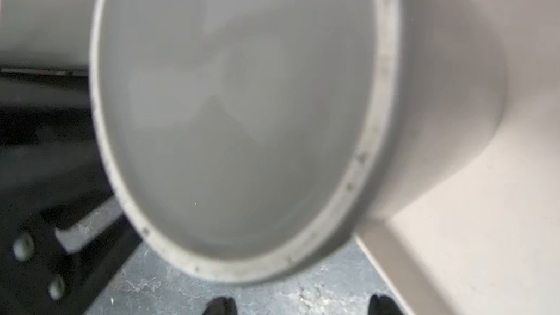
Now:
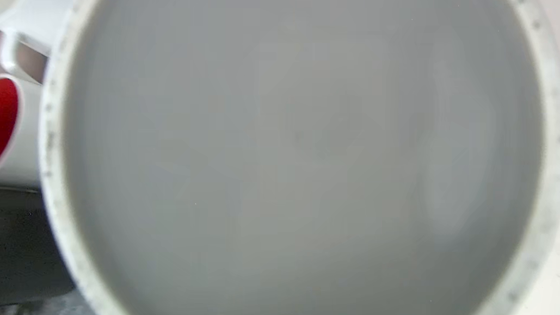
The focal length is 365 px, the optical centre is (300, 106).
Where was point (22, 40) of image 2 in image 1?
out of view
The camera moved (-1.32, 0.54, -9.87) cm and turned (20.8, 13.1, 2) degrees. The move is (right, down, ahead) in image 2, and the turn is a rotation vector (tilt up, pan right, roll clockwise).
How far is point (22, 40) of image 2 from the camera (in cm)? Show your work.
Match in image 1: out of view, so can't triangulate
Depth ≈ 33.2 cm
